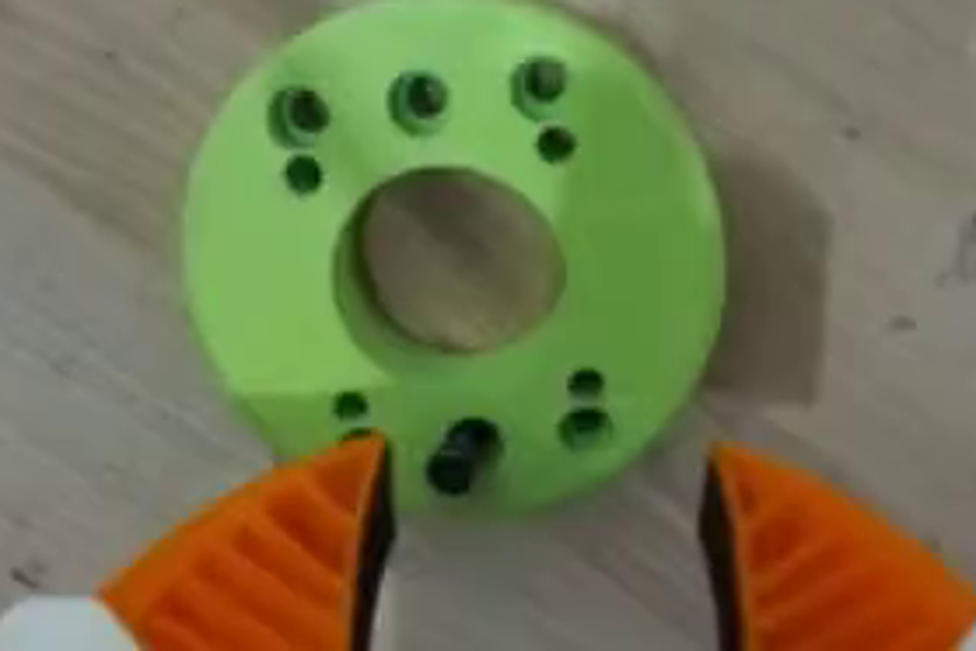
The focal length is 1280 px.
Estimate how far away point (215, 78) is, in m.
0.216
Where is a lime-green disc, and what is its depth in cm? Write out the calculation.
Position in the image: (477, 85)
Edges: (187, 252), (722, 252)
Size in the image = 722 - 187 = 535 px
Real size ≈ 8.6 cm
Depth = focal length · real size / size in the image = 1280 · 8.6 / 535 = 20.6 cm
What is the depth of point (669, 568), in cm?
24.6
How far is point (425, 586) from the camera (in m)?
0.252
